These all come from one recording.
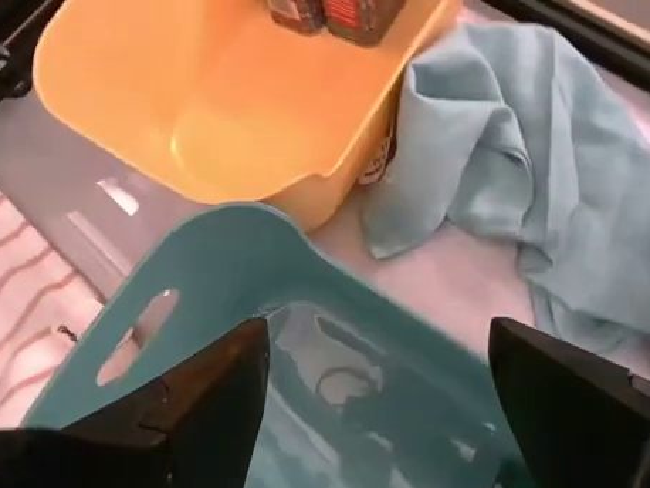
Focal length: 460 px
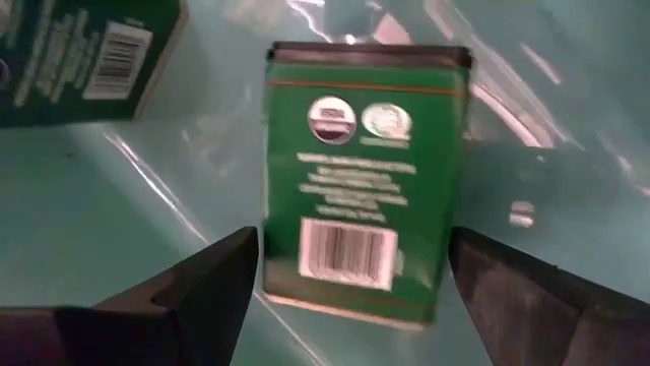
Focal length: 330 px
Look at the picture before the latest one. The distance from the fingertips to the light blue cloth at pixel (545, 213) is 20.4 cm.
